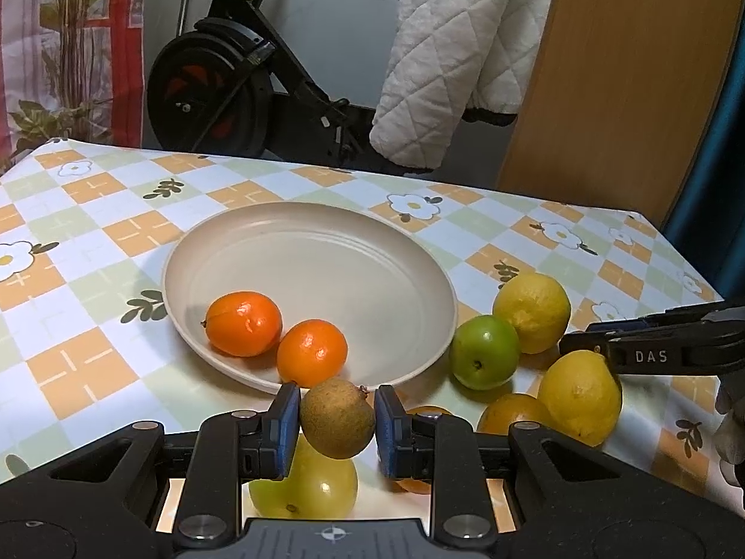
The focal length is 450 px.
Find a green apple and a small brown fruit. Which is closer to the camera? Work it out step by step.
Green apple: at (485, 352), depth ≈ 25.3 cm
Small brown fruit: at (337, 418), depth ≈ 13.8 cm
Compare the depths: 13.8 < 25.3
Closer: small brown fruit
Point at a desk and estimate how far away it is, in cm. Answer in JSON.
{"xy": [63, 357], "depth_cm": 23.8}
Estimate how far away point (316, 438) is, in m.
0.14
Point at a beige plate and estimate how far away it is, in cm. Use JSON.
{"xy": [387, 249], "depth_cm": 35.8}
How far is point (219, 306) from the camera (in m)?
0.25
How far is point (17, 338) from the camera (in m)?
0.24
